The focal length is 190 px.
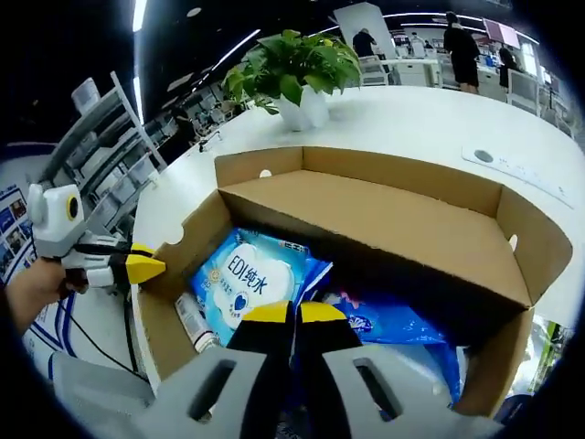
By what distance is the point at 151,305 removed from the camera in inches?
5.66

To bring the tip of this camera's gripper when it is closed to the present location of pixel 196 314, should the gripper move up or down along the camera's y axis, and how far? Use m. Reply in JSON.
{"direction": "down", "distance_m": 0.051}

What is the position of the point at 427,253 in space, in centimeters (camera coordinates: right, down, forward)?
(7.0, 1.9, 8.1)

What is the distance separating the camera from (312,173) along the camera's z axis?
0.280 meters

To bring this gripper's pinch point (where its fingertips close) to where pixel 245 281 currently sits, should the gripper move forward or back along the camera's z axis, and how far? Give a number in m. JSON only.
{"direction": "forward", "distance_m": 0.031}

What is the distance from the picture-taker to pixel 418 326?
0.076m

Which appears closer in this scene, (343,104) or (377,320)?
(377,320)

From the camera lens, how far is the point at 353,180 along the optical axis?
0.782ft

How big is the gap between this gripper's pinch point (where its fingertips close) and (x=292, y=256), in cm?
3.4

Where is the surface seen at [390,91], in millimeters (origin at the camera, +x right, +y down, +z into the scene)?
(399, -514, 590)

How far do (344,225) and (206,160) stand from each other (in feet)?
2.549

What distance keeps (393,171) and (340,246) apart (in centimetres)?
15.0

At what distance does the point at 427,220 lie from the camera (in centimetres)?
12.1

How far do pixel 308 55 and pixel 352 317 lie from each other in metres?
0.499

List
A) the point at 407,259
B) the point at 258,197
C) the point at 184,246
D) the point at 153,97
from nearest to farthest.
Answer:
the point at 407,259 → the point at 258,197 → the point at 184,246 → the point at 153,97

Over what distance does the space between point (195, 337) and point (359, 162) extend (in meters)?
0.283

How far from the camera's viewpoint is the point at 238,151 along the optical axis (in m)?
0.612

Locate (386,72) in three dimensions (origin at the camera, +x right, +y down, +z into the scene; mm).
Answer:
(1411, -2183, 2059)

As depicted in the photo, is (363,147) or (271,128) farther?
(271,128)

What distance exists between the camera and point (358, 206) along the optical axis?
0.496ft

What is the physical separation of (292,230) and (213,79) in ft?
22.935

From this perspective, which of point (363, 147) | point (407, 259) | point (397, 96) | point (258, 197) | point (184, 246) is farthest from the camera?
point (397, 96)

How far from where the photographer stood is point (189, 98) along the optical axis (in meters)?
4.723

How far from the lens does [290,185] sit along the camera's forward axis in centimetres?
21.6

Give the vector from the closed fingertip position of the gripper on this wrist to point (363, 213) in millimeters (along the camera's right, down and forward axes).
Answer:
(40, -58, 7)

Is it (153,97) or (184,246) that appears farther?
(153,97)
